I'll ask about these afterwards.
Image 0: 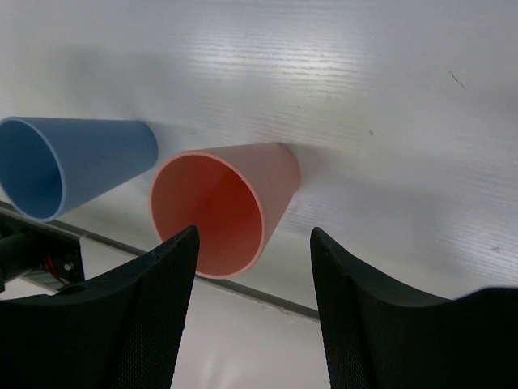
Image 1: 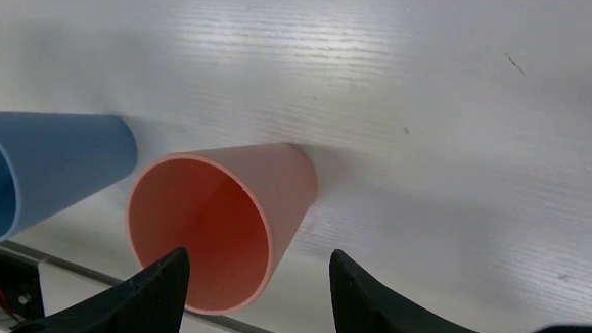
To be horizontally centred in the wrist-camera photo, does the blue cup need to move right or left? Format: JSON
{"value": "right"}
